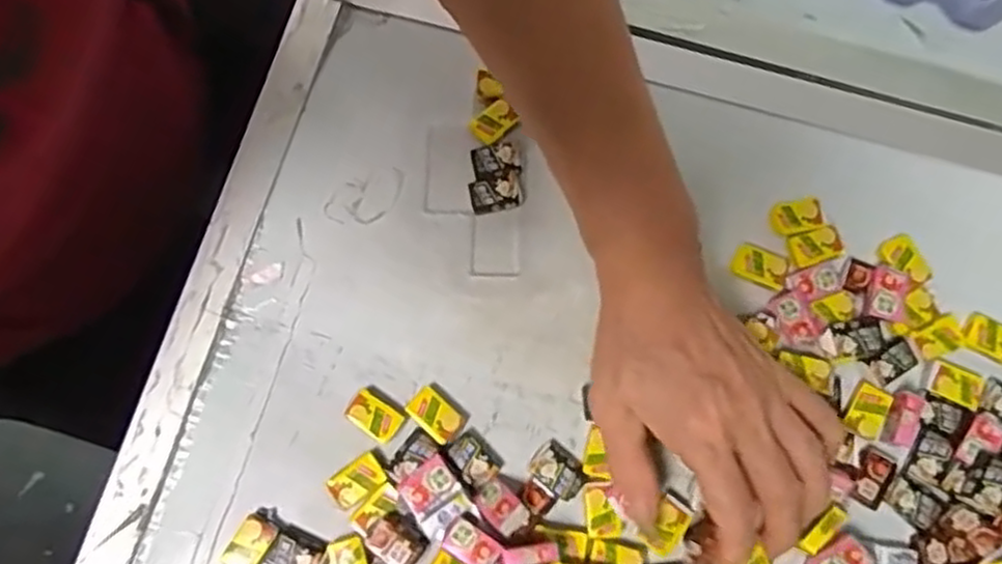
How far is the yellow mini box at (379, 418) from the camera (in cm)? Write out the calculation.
Endpoints: (352, 397), (397, 432)
Physical span: about 2.8 cm
Apparent span = sqrt((397 - 352)^2 + (432 - 397)^2) = 57 px
Focal length: about 730 px
Depth = focal length * physical span / apparent span = 730 * 2.8 / 57 = 35.9 cm
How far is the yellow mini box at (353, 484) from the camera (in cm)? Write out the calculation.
Endpoints: (333, 500), (385, 458)
Physical span: about 3.2 cm
Apparent span = sqrt((385 - 333)^2 + (500 - 458)^2) = 67 px
Depth = focal length * physical span / apparent span = 730 * 3.2 / 67 = 34.9 cm
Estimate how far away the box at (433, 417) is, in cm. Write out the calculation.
Endpoints: (415, 393), (458, 433)
Physical span: about 2.9 cm
Apparent span = sqrt((458 - 415)^2 + (433 - 393)^2) = 59 px
Depth = focal length * physical span / apparent span = 730 * 2.9 / 59 = 35.9 cm
